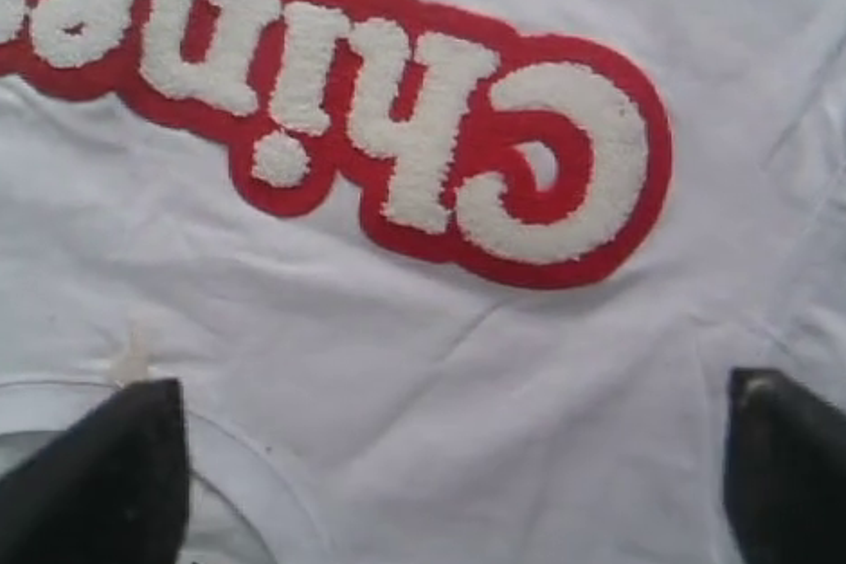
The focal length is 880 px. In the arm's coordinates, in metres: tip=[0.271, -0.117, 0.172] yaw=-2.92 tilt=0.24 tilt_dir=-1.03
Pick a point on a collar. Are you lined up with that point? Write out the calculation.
Collar: pixel (260, 514)
Where the gripper would land: (490, 227)
Gap right in the picture ≈ -0.083 m
Gap up in the picture ≈ -0.107 m
Picture right, in the arm's axes = (cos(yaw), sin(yaw)) = (cos(-2.92), sin(-2.92)) = (-0.976, -0.220)
Picture up, in the arm's axes = (-sin(yaw), cos(yaw)) = (0.220, -0.976)
Move = gap right · picture right + gap up · picture up = -0.083 · (-0.976, -0.220) + (-0.107) · (0.220, -0.976) = (0.057, 0.123) m
New position = tip + move = (0.271, -0.117) + (0.057, 0.123) = (0.328, 0.006) m
Distance to move = √(0.057² + 0.123²) = 0.136 m
Lined up (within 0.02 m)? 0.136 ≥ 0.02, so no
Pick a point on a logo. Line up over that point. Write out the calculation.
Logo: pixel (287, 81)
Where the gripper would land: (490, 227)
Gap right in the picture ≈ -0.071 m
Gap up in the picture ≈ 0.049 m
Picture right, in the arm's axes = (cos(yaw), sin(yaw)) = (cos(-2.92), sin(-2.92)) = (-0.976, -0.220)
Picture up, in the arm's axes = (-sin(yaw), cos(yaw)) = (0.220, -0.976)
Move = gap right · picture right + gap up · picture up = -0.071 · (-0.976, -0.220) + 0.049 · (0.220, -0.976) = (0.080, -0.032) m
New position = tip + move = (0.271, -0.117) + (0.080, -0.032) = (0.351, -0.149) m
Distance to move = √(0.080² + (-0.032)²) = 0.086 m
Lined up to begin with (within 0.02 m)? 0.086 ≥ 0.02, so no
